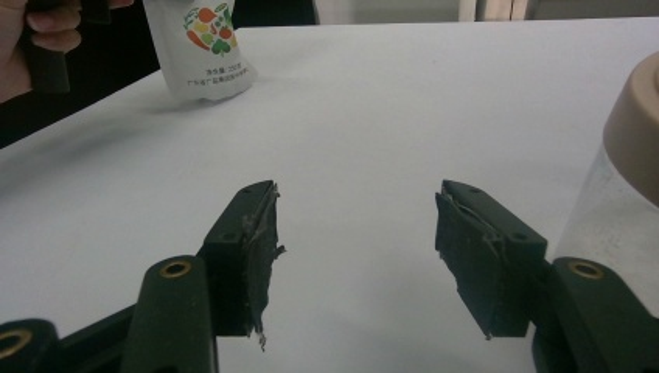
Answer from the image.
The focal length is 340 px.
<question>Farther one, pixel x=364, y=162 or pixel x=207, y=132?
1) pixel x=207, y=132
2) pixel x=364, y=162</question>
<answer>1) pixel x=207, y=132</answer>
<question>Work out how far pixel x=355, y=154 is from the camera's viewpoint.
1) 0.127 m
2) 0.236 m</question>
<answer>2) 0.236 m</answer>
<question>Where along the depth axis is pixel x=482, y=140, counting from the camera?
1) 0.490 m
2) 2.300 m
3) 1.062 m
4) 0.226 m</question>
<answer>4) 0.226 m</answer>
<question>Depth of pixel x=314, y=219 from the viewer?
1) 0.088 m
2) 0.194 m
3) 0.040 m</question>
<answer>2) 0.194 m</answer>
<question>Checking: how far is pixel x=440, y=302 from my camera right now?
1) 0.690 m
2) 0.145 m
3) 0.317 m</question>
<answer>2) 0.145 m</answer>
<question>Camera distance of pixel x=398, y=109?
1) 0.274 m
2) 0.538 m</question>
<answer>1) 0.274 m</answer>
<question>How far is pixel x=398, y=109 to pixel x=207, y=132?
1) 0.322 m
2) 0.636 m
3) 0.083 m
4) 0.163 m</question>
<answer>4) 0.163 m</answer>
